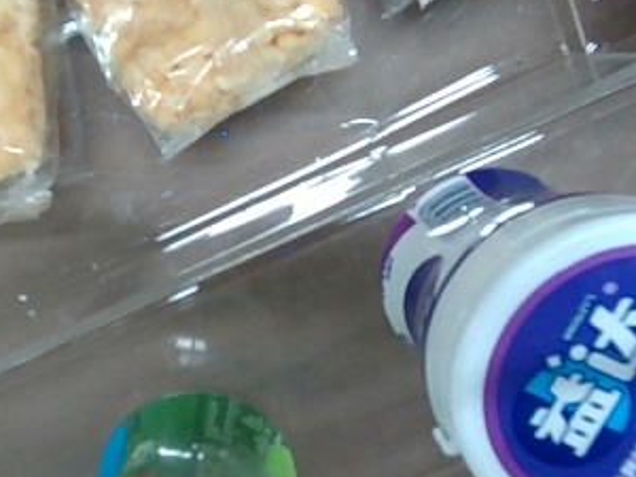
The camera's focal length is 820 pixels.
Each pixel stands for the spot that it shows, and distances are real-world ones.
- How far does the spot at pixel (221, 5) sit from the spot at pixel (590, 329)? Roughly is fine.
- About 15 centimeters apart.
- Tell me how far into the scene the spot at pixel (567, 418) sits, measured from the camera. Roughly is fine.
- Somewhere near 13 centimeters.
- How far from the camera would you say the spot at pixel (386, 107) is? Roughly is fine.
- Looks like 29 centimeters.
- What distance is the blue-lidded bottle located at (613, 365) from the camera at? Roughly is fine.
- The camera is 13 centimeters from the blue-lidded bottle located at (613, 365).
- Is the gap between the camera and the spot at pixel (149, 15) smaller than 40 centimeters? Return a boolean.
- true
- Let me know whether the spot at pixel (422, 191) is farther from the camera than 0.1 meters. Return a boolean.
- true
